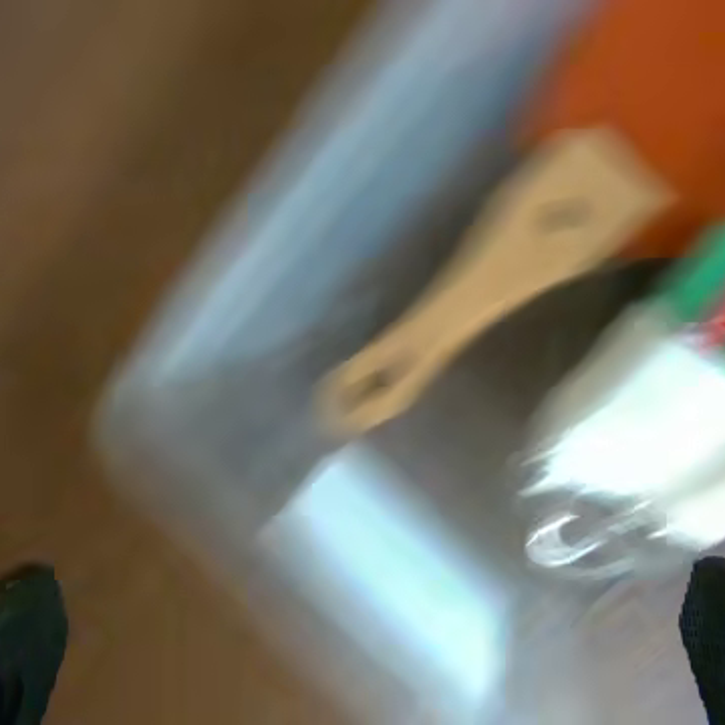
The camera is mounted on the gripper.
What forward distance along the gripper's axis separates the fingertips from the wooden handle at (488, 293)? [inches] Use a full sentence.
Ignoring sideways offset, the wooden handle at (488, 293) is ahead of the fingertips along the tool axis by 4.8 inches.

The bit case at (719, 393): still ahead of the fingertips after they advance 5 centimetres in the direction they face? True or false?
True

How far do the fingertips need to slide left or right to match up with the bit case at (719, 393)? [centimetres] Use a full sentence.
To line the gripper up with the bit case at (719, 393), it needs to move 9.4 centimetres to the right.

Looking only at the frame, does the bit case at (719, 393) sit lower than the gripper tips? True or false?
False.

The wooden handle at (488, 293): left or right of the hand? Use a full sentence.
To reach the wooden handle at (488, 293), the hand has to go right.

